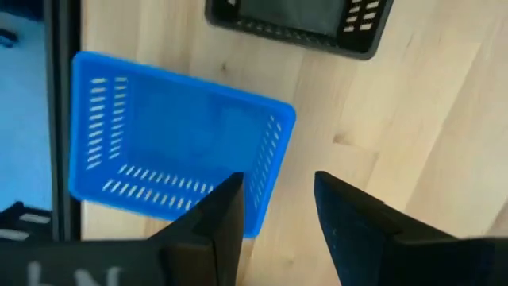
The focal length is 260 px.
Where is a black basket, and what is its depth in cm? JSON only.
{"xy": [362, 14], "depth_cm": 17.7}
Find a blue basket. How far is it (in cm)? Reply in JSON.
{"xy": [171, 130], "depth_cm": 24.5}
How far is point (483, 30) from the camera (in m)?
0.208
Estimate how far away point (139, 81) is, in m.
0.231
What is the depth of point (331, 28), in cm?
21.1
